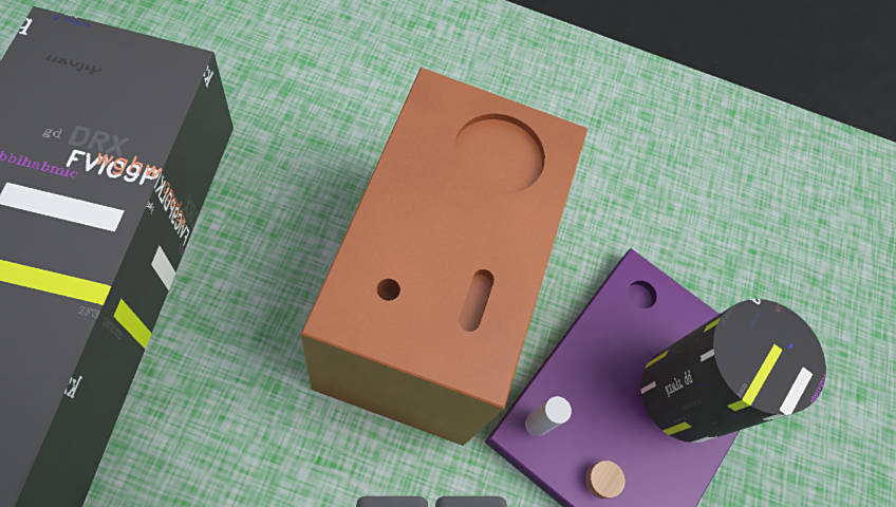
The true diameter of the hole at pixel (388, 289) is 7 millimetres.
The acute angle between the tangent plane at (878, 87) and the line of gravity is 0 degrees.
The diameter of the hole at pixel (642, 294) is 12 millimetres.
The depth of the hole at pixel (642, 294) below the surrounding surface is 5 millimetres.
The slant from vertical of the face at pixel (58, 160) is 90 degrees.
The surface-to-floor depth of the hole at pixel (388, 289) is 10 millimetres.
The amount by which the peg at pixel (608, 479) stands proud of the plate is 6 millimetres.
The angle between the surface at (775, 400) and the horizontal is 0 degrees.
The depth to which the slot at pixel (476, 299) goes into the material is 5 millimetres.
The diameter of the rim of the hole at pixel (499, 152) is 30 millimetres.
